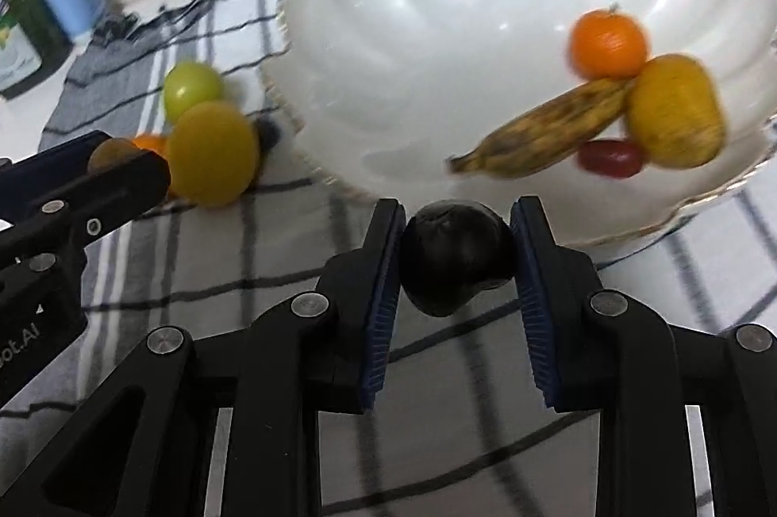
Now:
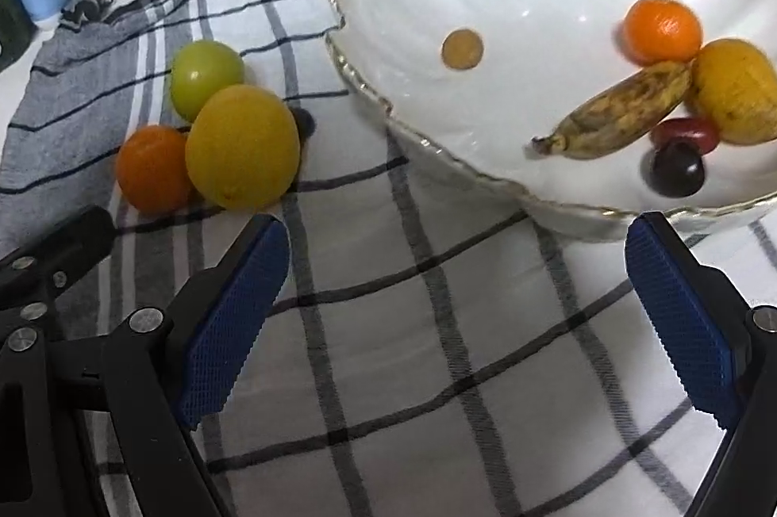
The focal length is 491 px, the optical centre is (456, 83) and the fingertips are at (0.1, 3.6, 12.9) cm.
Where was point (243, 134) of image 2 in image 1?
[203, 144]
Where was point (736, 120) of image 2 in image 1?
[658, 144]
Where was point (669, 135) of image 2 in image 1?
[593, 156]
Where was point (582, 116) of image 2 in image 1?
[499, 137]
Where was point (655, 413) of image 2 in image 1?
[526, 426]
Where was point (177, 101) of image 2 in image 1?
[169, 112]
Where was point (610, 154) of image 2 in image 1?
[531, 174]
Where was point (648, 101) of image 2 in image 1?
[569, 123]
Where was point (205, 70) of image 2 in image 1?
[190, 87]
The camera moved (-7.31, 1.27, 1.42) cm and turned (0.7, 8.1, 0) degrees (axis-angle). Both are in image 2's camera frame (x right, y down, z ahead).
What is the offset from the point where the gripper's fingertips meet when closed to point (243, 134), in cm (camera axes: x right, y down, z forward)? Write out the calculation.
Match in image 1: (203, 144)
Lens distortion: too large to triangulate
Depth ≈ 19.7 cm
Right of the camera ≈ -9.2 cm
Down from the camera ≈ 2.2 cm
Offset = (right, down, depth) − fingertips = (-9.2, 2.2, 19.7) − (0.1, 3.6, 12.9) = (-9.3, -1.4, 6.8) cm
Between the fingers? no
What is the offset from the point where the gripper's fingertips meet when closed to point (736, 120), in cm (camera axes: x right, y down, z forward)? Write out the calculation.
Match in image 1: (658, 144)
Lens distortion: too large to triangulate
Depth ≈ 21.1 cm
Right of the camera ≈ 13.6 cm
Down from the camera ≈ 1.8 cm
Offset = (right, down, depth) − fingertips = (13.6, 1.8, 21.1) − (0.1, 3.6, 12.9) = (13.5, -1.8, 8.2) cm
Between the fingers? no
